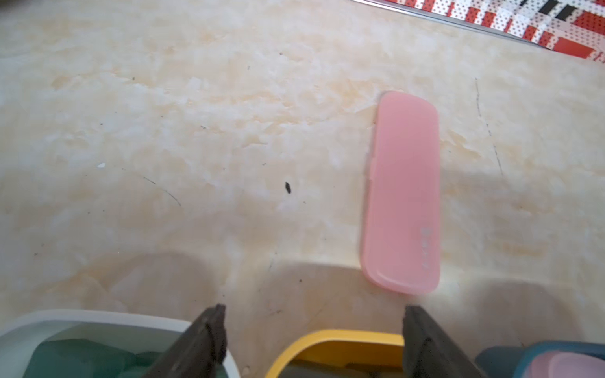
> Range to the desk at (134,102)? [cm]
Approximately 28.9 cm
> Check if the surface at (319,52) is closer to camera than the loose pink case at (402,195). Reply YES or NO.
NO
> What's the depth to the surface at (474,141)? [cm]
Approximately 32.8 cm
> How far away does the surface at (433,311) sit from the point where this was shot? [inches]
Approximately 10.1 in
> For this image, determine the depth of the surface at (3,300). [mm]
Approximately 220 mm
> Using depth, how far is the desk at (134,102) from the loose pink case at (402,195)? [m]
Approximately 0.301 m
